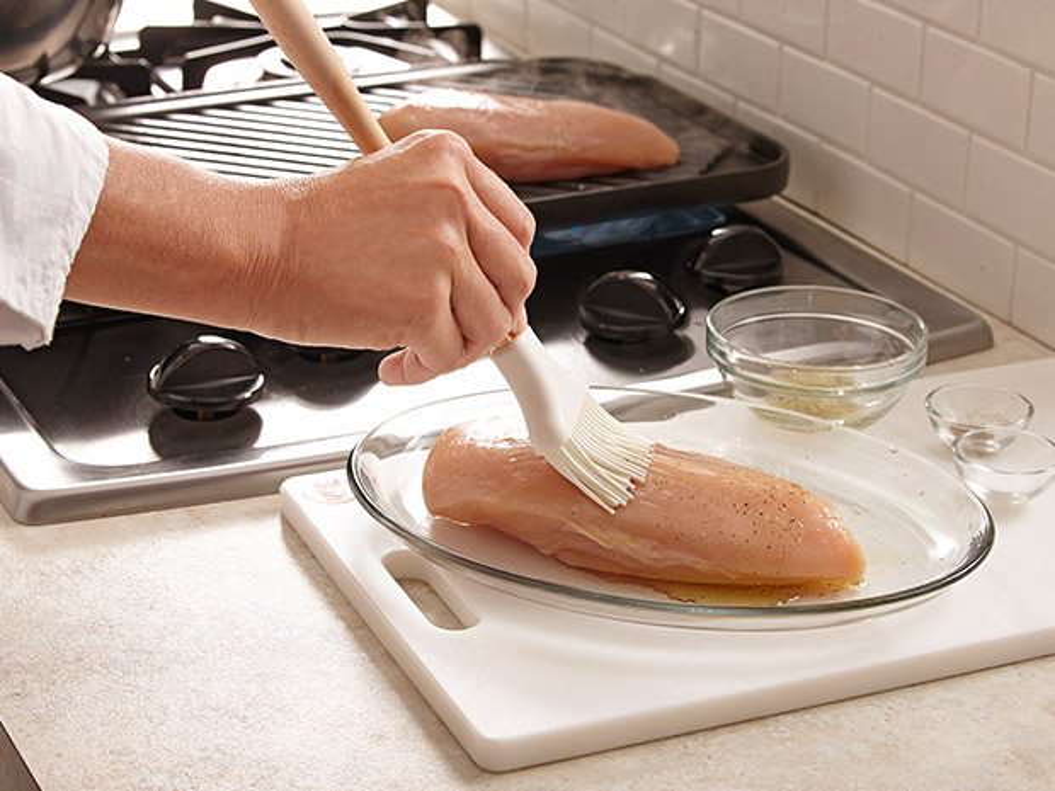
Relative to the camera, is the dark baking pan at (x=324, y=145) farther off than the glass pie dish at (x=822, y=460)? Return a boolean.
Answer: True
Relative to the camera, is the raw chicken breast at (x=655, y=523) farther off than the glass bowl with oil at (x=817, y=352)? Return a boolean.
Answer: False
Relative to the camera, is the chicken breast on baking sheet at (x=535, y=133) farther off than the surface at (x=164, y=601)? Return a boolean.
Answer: True
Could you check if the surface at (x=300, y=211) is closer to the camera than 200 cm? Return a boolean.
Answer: True
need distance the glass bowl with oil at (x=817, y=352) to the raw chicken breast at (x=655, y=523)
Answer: Around 231 mm.
